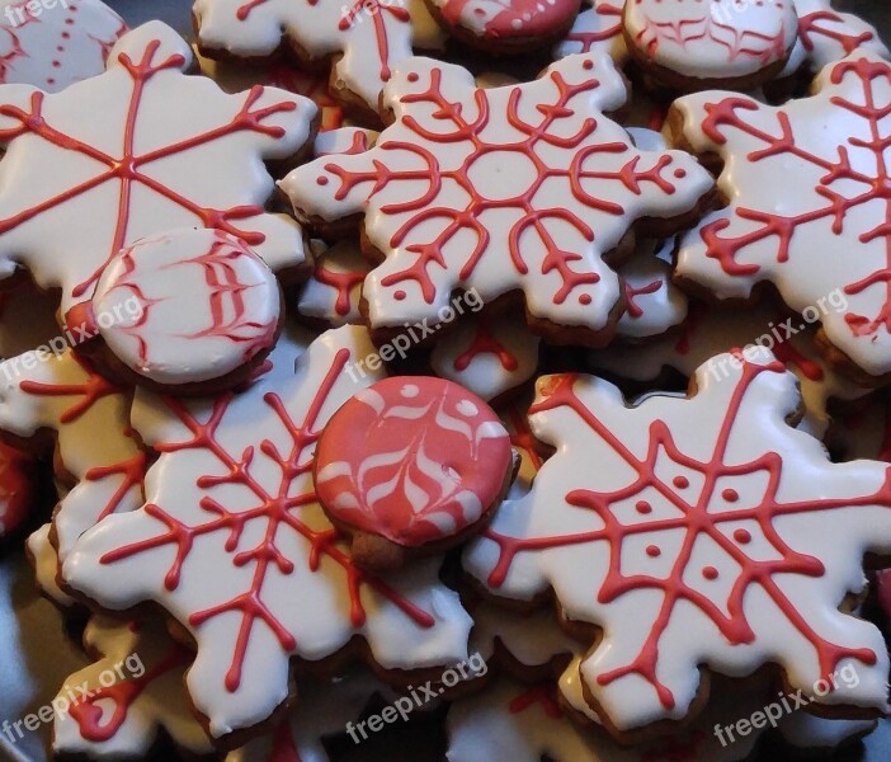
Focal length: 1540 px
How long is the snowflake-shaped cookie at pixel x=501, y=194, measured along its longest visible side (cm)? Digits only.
9.3

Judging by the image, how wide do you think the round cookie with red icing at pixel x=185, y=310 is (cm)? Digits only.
4.5

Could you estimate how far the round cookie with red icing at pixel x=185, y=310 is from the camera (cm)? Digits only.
32.0

